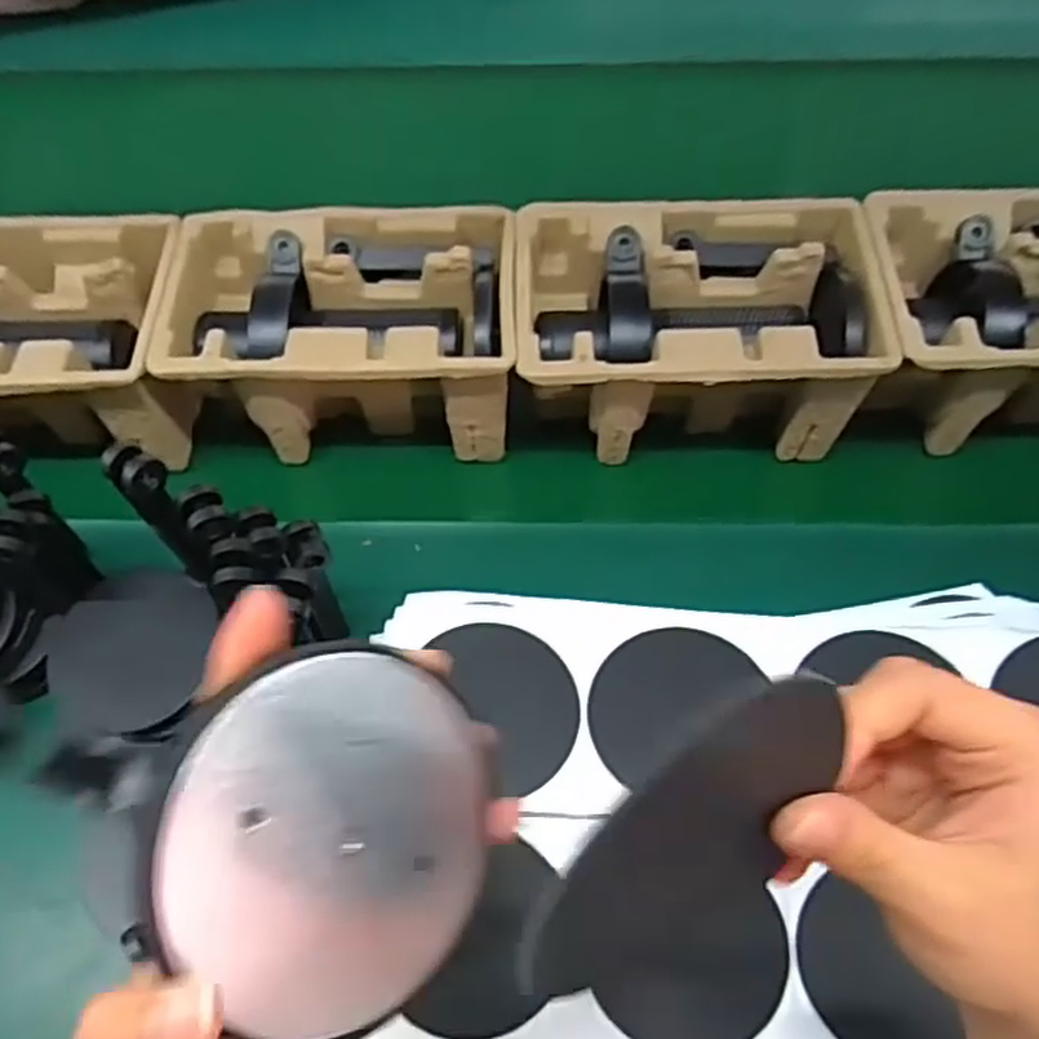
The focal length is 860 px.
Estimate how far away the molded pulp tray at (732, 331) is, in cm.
57.5
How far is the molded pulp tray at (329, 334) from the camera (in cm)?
58.3
